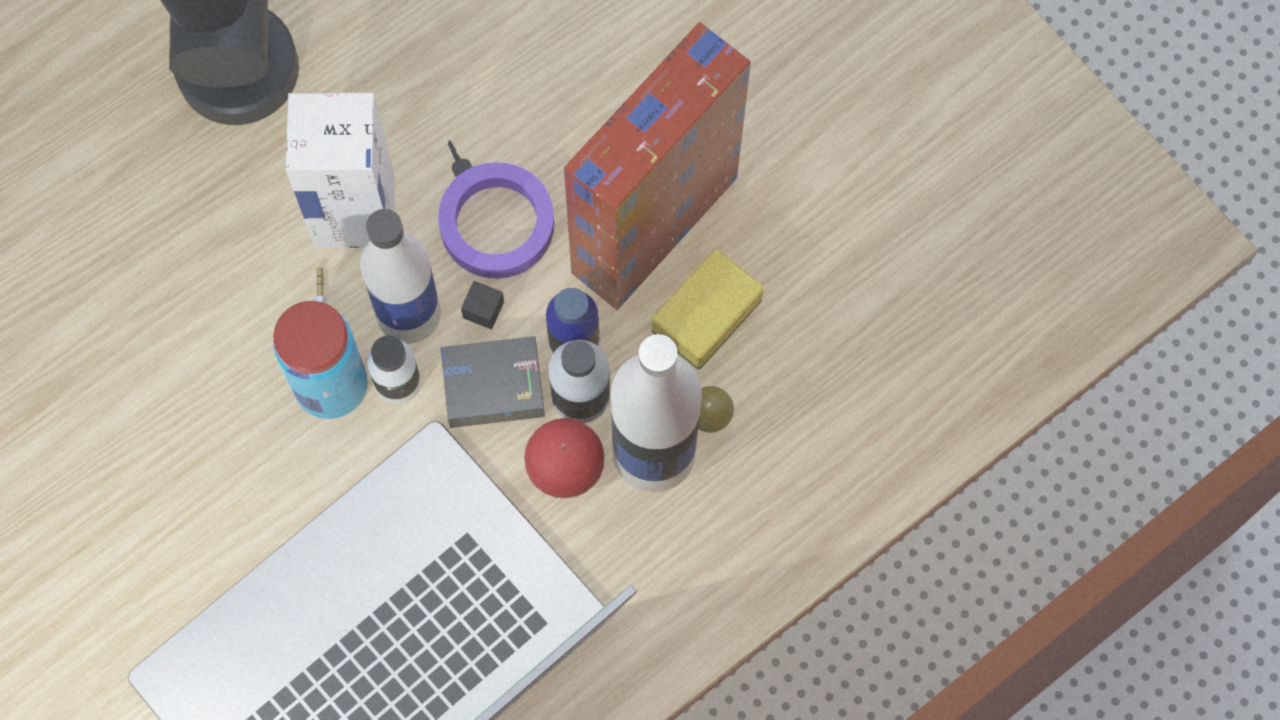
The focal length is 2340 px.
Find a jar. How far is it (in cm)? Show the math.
Pixel: (320, 359)
Opposite edges: (285, 375), (355, 343)
Span in pixels = √((355 - 285)² + (375 - 343)²) = 77 px
Actual span ≈ 6.6 cm
Distance from the camera = focal length × actual span / span in pixels = 2340 × 6.6 / 77 = 200.6 cm
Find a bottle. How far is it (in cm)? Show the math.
Pixel: (655, 417)
Opposite edges: (611, 413), (699, 413)
Span in pixels = 699 - 611 = 88 px
Actual span ≈ 7.3 cm
Distance from the camera = focal length × actual span / span in pixels = 2340 × 7.3 / 88 = 194.1 cm
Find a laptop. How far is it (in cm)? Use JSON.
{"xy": [385, 608], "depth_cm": 208.0}
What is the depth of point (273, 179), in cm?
221.6
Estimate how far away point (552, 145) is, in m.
2.227
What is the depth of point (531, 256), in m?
2.168
